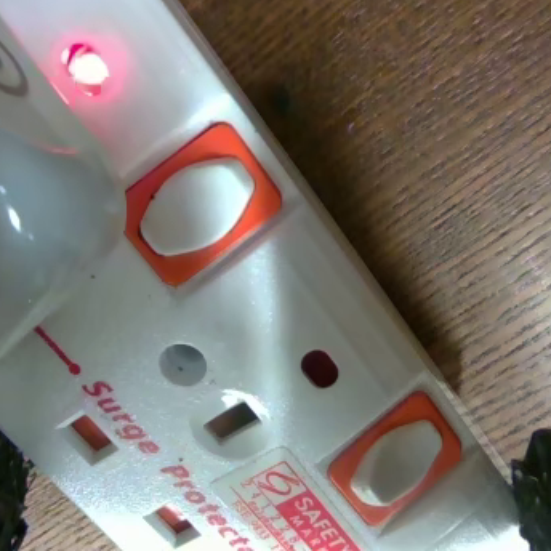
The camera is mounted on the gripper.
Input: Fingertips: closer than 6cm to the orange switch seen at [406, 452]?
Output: Yes.
